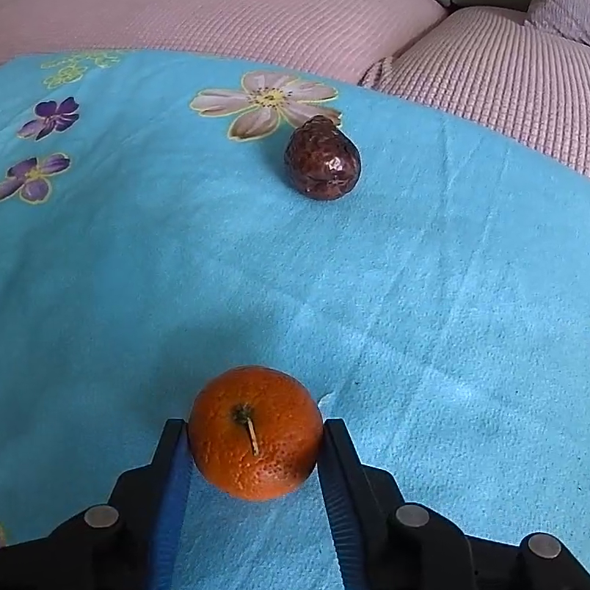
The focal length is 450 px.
Q1. Does the orange at (254, 426) fall short of being as close to the camera as the dark brown fruit at (323, 164)?
A1. No.

Q2. Would a depth camera at this viewpoint give the orange at (254, 426) a lesser depth reading than the dark brown fruit at (323, 164)?
A2. Yes.

Q3. Which vertical edge of the frame is the closest one to the blue flowered cloth at (107, 241), left or right?
A3. Left.

